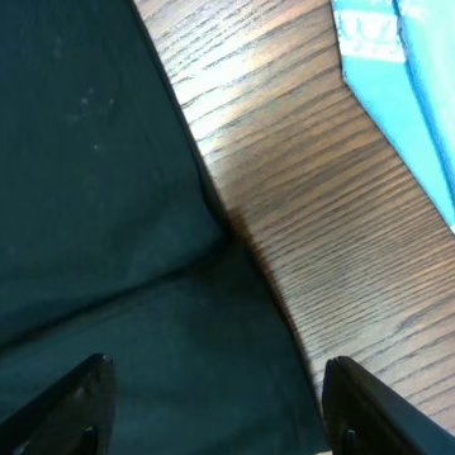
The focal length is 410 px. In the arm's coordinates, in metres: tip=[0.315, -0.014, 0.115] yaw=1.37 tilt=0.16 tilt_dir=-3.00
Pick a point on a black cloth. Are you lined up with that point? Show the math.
Black cloth: at (28, 249)
Going straight down, the gripper lands at: (231, 227)
Gap right in the image ≈ -0.112 m
Gap up in the image ≈ -0.015 m
Image right, in the arm's axes = (cos(yaw), sin(yaw)) = (cos(1.37), sin(1.37)) = (0.199, 0.980)
Image up, in the arm's axes = (-sin(yaw), cos(yaw)) = (-0.980, 0.199)
Move = gap right × image right + gap up × image up = -0.112 × (0.199, 0.980) + (-0.015) × (-0.980, 0.199) = (-0.008, -0.113) m
Goal = tip + move = (0.315, -0.014) + (-0.008, -0.113) = (0.307, -0.127) m
Length of the move = √((-0.008)² + (-0.113)²) = 0.113 m
Lined up (within 0.02 m)? 0.113 ≥ 0.02, so no
